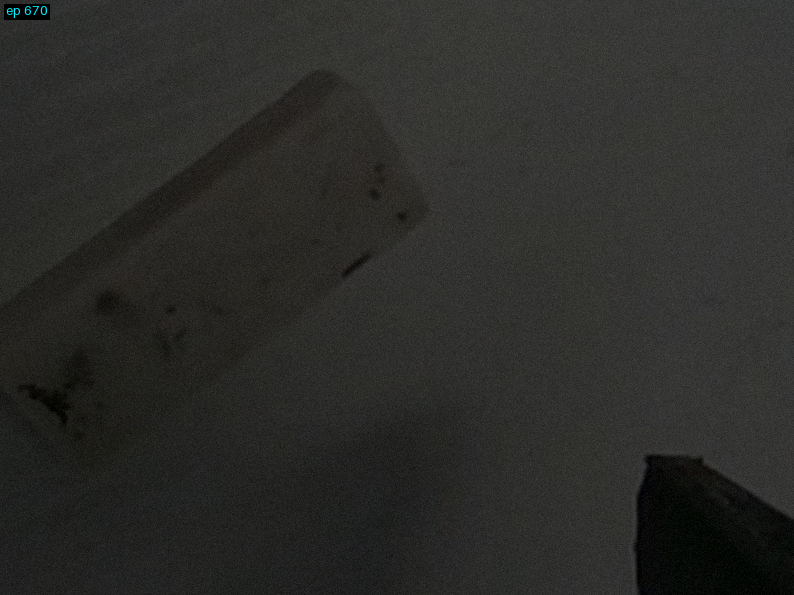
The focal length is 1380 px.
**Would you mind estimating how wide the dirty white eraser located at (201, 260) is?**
22 mm

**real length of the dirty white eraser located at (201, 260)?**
54 mm

